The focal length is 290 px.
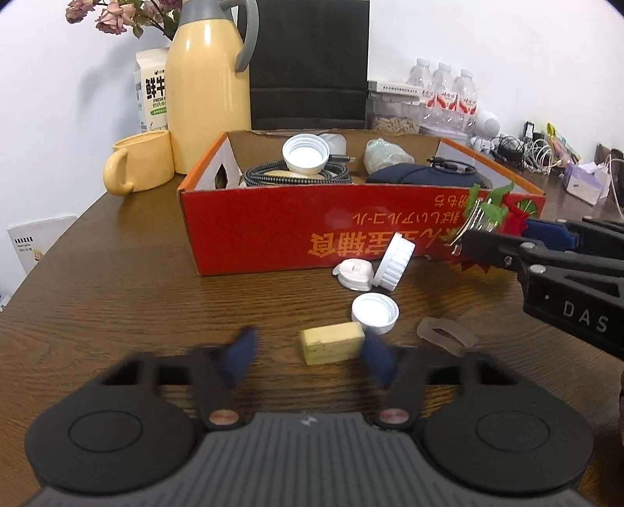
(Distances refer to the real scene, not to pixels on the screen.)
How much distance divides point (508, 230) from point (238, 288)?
0.186 metres

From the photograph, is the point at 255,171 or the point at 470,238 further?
the point at 255,171

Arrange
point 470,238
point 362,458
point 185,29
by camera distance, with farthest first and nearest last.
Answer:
point 185,29
point 470,238
point 362,458

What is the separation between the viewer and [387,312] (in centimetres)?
17.7

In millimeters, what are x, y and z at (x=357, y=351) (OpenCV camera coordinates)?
(26, 50, 154)

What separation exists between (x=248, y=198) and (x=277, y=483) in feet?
0.539

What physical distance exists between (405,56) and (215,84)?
1.553ft

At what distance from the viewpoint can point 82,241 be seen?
0.262 meters

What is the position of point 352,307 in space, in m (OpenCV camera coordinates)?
(0.027, 0.029, 0.181)

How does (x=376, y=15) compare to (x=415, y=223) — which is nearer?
(x=415, y=223)

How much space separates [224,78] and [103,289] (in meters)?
0.325

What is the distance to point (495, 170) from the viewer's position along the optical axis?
0.286 metres

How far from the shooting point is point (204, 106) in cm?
36.0

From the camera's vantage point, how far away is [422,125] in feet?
1.832

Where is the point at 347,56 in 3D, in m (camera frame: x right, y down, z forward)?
(0.071, -0.385, 0.450)

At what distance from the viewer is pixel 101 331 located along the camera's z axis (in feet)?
0.541

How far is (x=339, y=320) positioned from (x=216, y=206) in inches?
4.26

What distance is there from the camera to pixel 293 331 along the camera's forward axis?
0.176 m

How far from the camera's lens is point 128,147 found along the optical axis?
0.331 meters

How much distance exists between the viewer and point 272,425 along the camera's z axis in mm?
57

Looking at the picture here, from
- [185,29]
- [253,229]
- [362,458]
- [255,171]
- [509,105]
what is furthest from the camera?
[509,105]

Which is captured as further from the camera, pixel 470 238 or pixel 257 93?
pixel 257 93

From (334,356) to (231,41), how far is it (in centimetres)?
42.9
